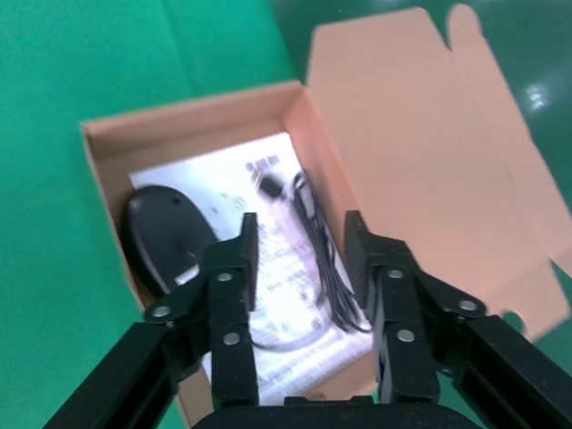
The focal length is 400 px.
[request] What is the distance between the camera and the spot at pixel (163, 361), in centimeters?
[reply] approximately 10.1 cm
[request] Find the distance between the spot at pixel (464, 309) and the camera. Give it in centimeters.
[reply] approximately 11.0 cm
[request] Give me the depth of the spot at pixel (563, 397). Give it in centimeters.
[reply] approximately 8.1 cm
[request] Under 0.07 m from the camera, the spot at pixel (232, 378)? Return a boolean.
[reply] false
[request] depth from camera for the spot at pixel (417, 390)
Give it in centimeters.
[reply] approximately 8.4 cm
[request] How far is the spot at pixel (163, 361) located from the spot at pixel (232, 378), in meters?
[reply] approximately 0.024 m
